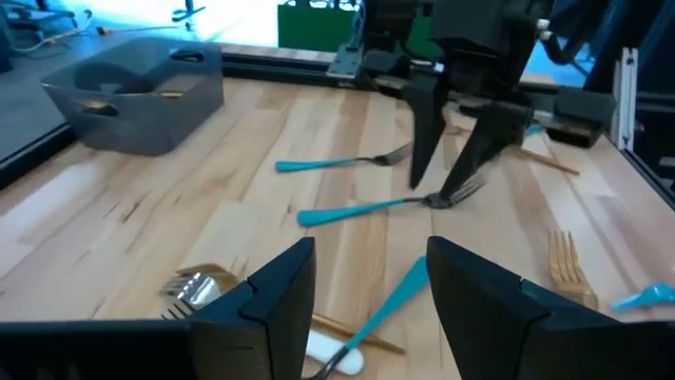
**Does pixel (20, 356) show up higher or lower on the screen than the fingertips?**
lower

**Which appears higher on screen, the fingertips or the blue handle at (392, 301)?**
the fingertips

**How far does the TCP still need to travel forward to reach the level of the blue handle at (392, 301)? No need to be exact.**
5 inches

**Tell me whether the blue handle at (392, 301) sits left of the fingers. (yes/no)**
no

